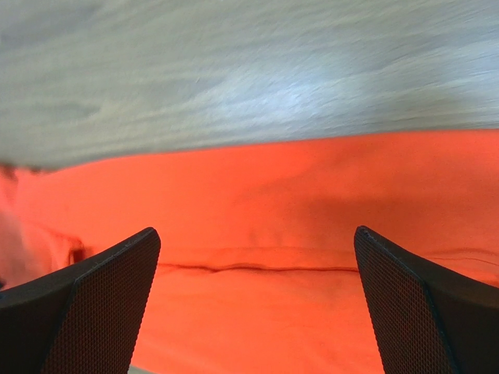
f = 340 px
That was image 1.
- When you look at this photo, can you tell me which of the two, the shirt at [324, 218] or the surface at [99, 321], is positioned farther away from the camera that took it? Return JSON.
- {"result": "shirt at [324, 218]"}
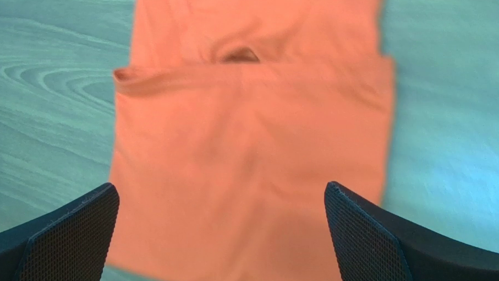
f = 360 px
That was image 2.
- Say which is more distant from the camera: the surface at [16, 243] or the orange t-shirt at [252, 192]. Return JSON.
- {"result": "orange t-shirt at [252, 192]"}
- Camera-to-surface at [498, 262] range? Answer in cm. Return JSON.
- {"result_cm": 6.8}
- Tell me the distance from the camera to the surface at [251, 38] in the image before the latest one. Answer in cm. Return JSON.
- {"result_cm": 22.4}
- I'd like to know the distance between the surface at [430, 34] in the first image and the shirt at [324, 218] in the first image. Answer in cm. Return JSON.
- {"result_cm": 12.3}
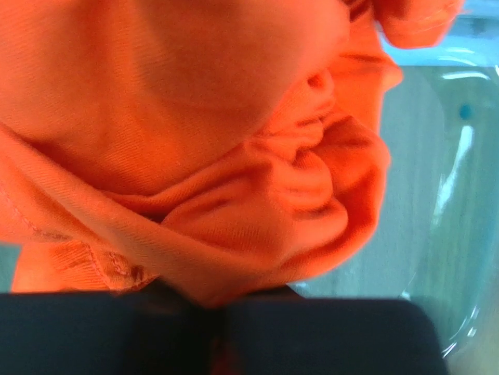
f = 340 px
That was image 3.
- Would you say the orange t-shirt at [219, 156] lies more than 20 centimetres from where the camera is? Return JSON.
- {"result": false}
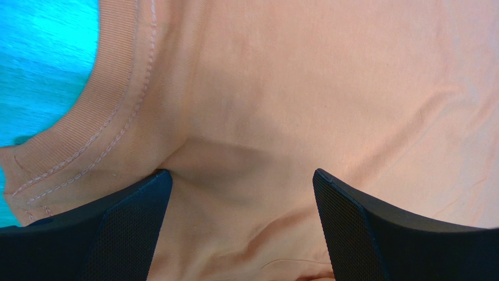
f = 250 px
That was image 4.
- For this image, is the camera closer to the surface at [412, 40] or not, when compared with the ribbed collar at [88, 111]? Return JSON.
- {"result": false}
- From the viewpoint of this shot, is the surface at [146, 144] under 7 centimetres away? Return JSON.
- {"result": false}
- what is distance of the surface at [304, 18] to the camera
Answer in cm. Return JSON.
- {"result_cm": 15.0}
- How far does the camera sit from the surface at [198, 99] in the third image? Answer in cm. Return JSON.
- {"result_cm": 8.0}
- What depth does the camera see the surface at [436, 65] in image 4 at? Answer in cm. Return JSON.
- {"result_cm": 21.4}
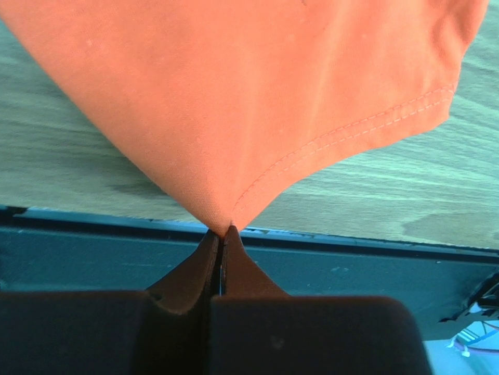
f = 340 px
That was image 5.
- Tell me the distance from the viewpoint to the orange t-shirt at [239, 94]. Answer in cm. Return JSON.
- {"result_cm": 13.1}
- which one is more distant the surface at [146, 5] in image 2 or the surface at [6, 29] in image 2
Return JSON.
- {"result": "surface at [6, 29] in image 2"}
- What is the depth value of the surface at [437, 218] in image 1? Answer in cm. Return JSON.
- {"result_cm": 19.0}
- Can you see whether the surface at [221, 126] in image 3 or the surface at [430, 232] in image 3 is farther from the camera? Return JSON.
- {"result": "surface at [430, 232] in image 3"}
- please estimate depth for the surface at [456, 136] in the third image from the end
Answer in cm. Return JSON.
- {"result_cm": 18.7}
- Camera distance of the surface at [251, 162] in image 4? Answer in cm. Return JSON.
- {"result_cm": 16.2}
